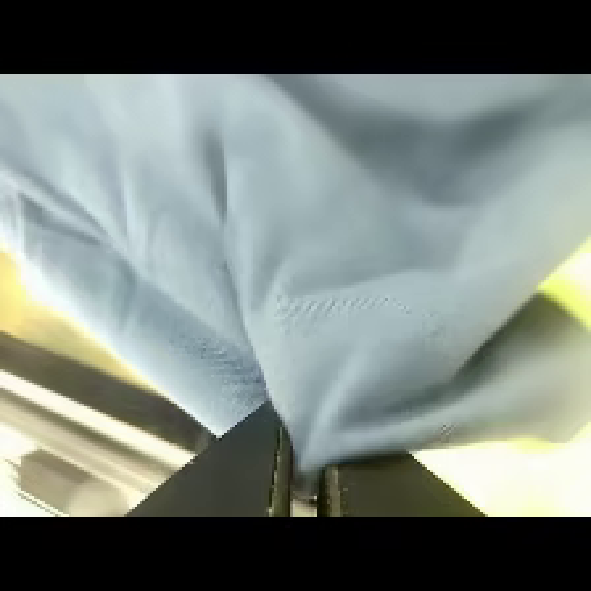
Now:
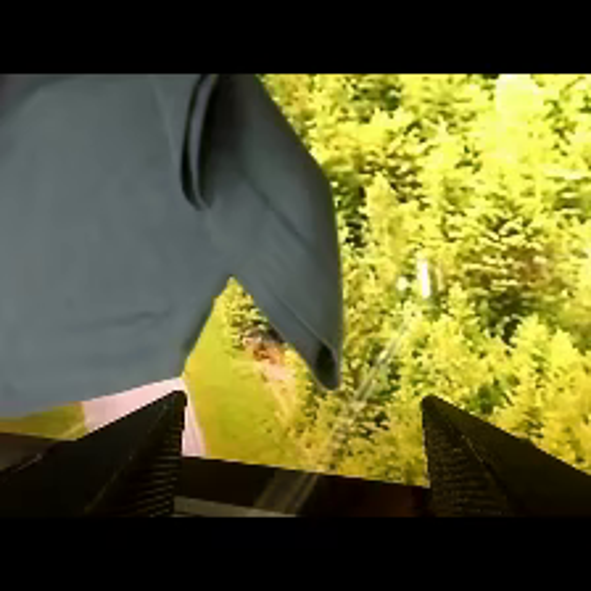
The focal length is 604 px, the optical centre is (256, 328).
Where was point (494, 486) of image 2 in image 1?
on the gripper
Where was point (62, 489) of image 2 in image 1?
on the gripper
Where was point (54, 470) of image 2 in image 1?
on the gripper
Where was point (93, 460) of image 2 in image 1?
on the gripper
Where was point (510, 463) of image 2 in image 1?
on the gripper
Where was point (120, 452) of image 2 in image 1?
on the gripper
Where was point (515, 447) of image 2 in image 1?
on the gripper
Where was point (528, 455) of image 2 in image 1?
on the gripper
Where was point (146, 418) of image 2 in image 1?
on the gripper
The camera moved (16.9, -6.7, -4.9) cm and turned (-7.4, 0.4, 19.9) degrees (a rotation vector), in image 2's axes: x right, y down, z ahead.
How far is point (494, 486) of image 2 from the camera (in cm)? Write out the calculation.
In image 1: it moves with the camera, so can't triangulate
Depth by eye ≈ 13.4 cm
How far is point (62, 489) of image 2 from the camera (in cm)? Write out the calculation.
In image 1: it moves with the camera, so can't triangulate
Depth by eye ≈ 11.2 cm
